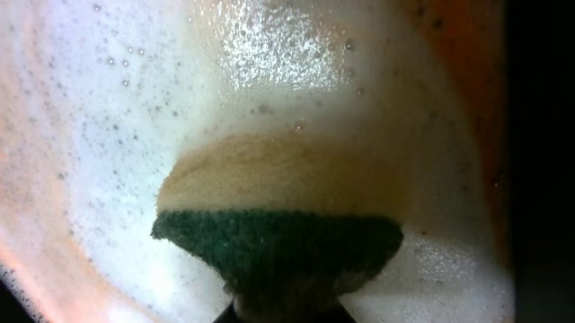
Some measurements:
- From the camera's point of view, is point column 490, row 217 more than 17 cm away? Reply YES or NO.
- NO.
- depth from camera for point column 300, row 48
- Its depth is about 6.3 cm.
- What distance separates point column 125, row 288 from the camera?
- Looks like 10.9 cm.
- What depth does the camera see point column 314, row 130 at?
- It's 7.0 cm away.
